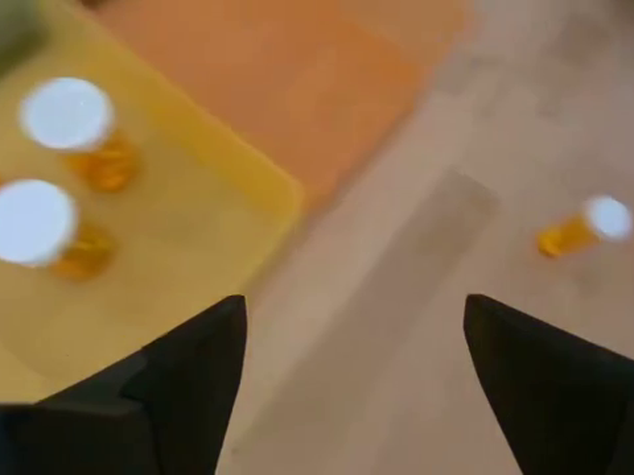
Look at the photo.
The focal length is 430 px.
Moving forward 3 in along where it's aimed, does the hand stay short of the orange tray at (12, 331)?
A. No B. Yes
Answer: B. Yes
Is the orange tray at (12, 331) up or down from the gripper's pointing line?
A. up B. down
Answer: B. down
